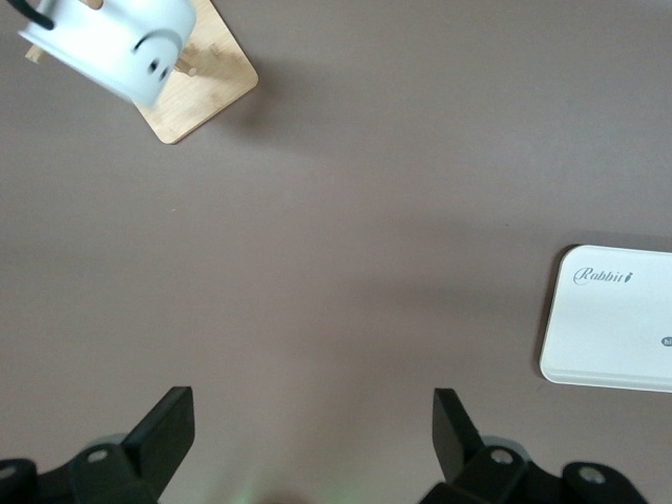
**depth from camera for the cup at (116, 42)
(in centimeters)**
28 cm

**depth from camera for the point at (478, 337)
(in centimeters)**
63 cm

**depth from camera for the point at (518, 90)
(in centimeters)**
55 cm

